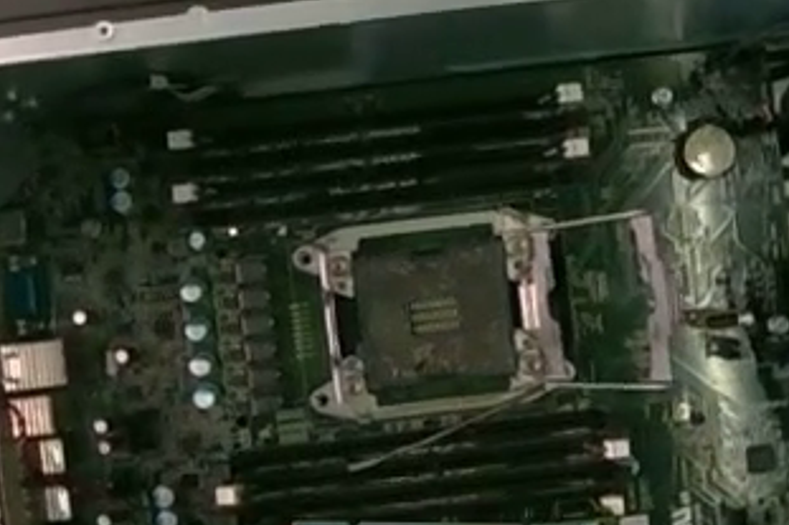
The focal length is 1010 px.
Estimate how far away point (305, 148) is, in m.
0.391
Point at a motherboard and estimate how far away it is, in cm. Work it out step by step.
Location: (490, 298)
Edges: (11, 431), (769, 400)
Size in the image = sqrt((769 - 11)^2 + (431 - 400)^2) = 759 px
Physical size: about 28.9 cm
Distance from the camera = focal length * physical size / size in the image = 1010 * 28.9 / 759 = 38.5 cm
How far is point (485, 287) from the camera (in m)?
0.392
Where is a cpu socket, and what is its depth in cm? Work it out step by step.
Location: (440, 323)
Edges: (327, 328), (548, 301)
Size in the image = sqrt((548 - 327)^2 + (328 - 301)^2) = 223 px
Physical size: about 8.6 cm
Distance from the camera = focal length * physical size / size in the image = 1010 * 8.6 / 223 = 39.0 cm
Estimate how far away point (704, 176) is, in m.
0.393
